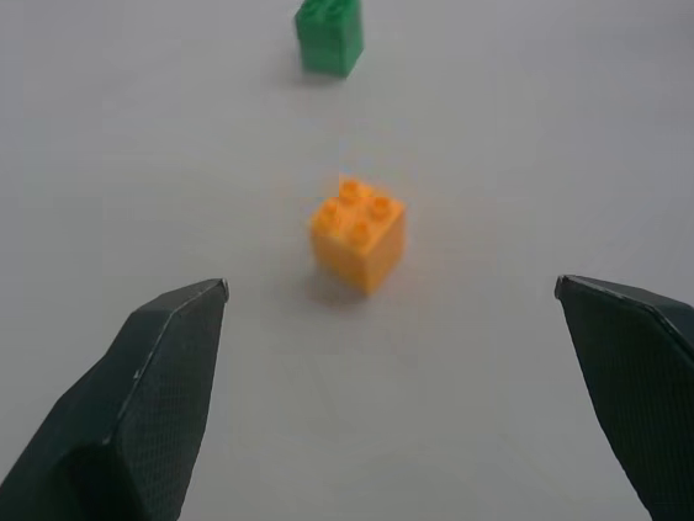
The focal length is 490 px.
Q1. Can the camera see the orange-yellow cube right now? Write 1 for yes and 0 for no.
A1. 1

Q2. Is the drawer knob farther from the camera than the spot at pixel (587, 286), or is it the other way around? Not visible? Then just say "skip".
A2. skip

Q3. hey which is further back, the spot at pixel (690, 379) or the green cube
Not visible? Then just say "skip".
A3. Between the spot at pixel (690, 379) and the green cube, the one lying at greater depth is the green cube.

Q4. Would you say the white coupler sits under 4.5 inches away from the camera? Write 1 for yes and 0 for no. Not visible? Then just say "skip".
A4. skip

Q5. How far does the spot at pixel (642, 395) lie from the point of view of this shot in inches? A rough figure will do.
A5. Relative to the camera, the spot at pixel (642, 395) sits at a depth of 3 inches.

Q6. If I drew a straight line from the spot at pixel (314, 47) to the spot at pixel (147, 430), how long would it be in inches? A rough figure will do.
A6. Measured in 3D, the distance from the spot at pixel (314, 47) to the spot at pixel (147, 430) is 10 inches.

